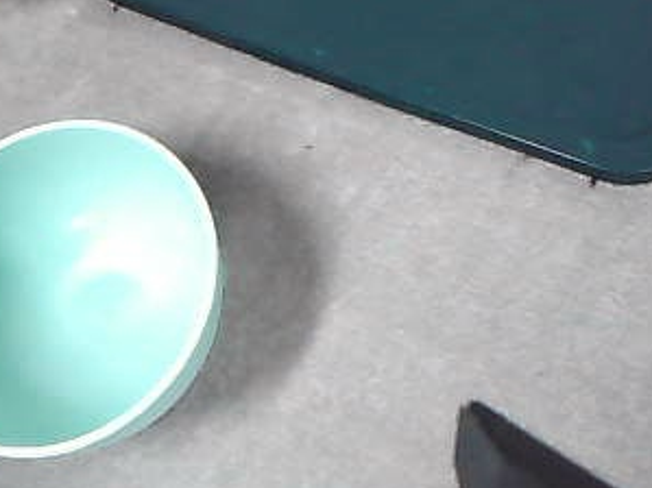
(1) What's the distance to the point at 336,338 from the camera position?
Solution: 35.4cm.
(2) Let me know the depth of the point at 391,371.
Solution: 34.6cm.
(3) how far is the point at 336,338 from the point at 631,347 in real life
Solution: 9.5cm.
(4) So how far away from us is the bowl at 57,282 in this picture?
Solution: 36.1cm.
